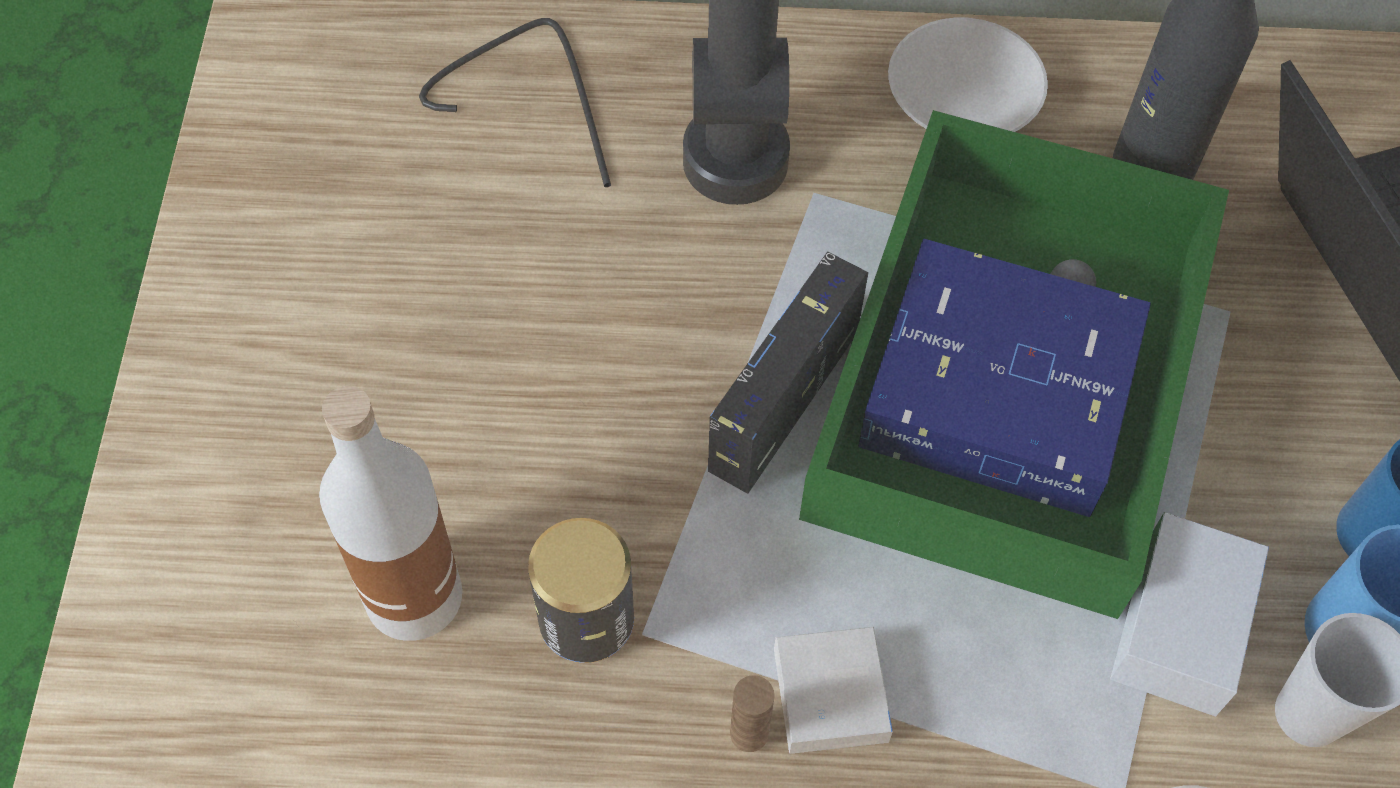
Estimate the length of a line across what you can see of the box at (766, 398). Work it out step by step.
Real span ~ 20.2 cm
Edges: (715, 475), (856, 267)
Apparent span = sqrt((856 - 715)**2 + (475 - 267)**2) = 251 px
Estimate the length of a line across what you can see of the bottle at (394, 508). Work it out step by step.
Real span ~ 7.3 cm
Edges: (331, 529), (435, 495)
Apparent span = sqrt((435 - 331)**2 + (529 - 495)**2) = 109 px
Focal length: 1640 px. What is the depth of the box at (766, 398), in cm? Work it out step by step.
Distance from the camera = focal length * real span / apparent span = 1640 * 20.2 / 251 = 132.0 cm
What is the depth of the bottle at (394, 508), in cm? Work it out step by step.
Distance from the camera = focal length * real span / apparent span = 1640 * 7.3 / 109 = 109.8 cm
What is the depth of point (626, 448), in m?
1.345
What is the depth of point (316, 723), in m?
1.226
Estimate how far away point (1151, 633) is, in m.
1.210
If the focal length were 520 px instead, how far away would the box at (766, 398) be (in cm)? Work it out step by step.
Distance from the camera = focal length * real span / apparent span = 520 * 20.2 / 251 = 41.8 cm
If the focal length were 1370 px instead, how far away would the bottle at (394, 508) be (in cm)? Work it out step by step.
Distance from the camera = focal length * real span / apparent span = 1370 * 7.3 / 109 = 91.8 cm
